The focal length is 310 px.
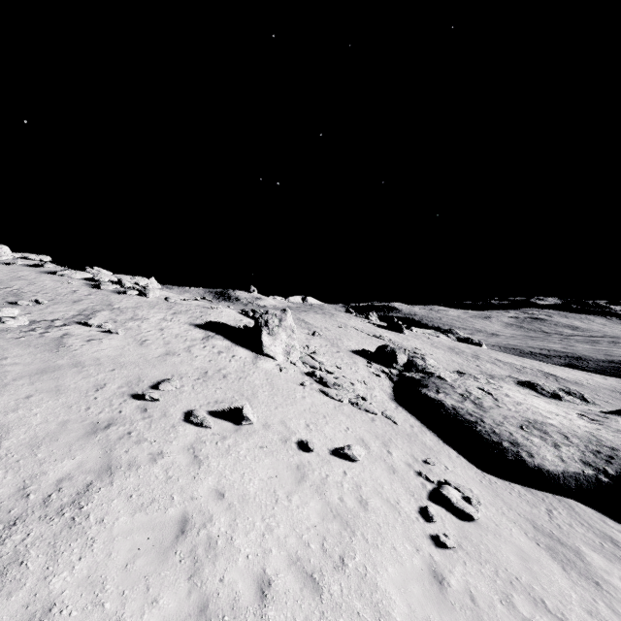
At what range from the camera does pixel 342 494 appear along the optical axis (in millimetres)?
9273

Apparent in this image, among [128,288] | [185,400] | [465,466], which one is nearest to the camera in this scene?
[185,400]

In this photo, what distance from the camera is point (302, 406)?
570 inches

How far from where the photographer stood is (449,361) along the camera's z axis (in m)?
42.5

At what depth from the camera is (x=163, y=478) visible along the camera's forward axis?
304 inches

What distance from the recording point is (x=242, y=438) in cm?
1043

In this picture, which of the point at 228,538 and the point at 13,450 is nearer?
the point at 228,538

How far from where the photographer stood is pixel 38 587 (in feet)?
16.0

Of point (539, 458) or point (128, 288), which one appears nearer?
point (539, 458)

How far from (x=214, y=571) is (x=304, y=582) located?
1.79 metres

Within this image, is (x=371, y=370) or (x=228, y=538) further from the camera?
(x=371, y=370)

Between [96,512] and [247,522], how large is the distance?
3136mm

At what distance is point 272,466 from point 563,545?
9949 mm

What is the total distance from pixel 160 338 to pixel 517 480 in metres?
18.9

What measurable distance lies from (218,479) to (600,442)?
20489 mm

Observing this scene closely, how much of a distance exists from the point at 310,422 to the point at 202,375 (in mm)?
5314

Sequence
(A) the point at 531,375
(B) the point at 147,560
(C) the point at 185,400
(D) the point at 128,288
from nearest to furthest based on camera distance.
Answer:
(B) the point at 147,560
(C) the point at 185,400
(D) the point at 128,288
(A) the point at 531,375

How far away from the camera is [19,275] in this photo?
19.9 meters

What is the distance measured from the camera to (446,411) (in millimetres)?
18906

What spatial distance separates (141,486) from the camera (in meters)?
7.30

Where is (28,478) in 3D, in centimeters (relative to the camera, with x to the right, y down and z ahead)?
(-607, 363, 669)

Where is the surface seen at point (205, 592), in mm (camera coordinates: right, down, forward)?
(-1857, 4972, 5477)

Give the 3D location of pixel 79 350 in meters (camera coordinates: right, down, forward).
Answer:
(-9.70, 1.69, 13.02)
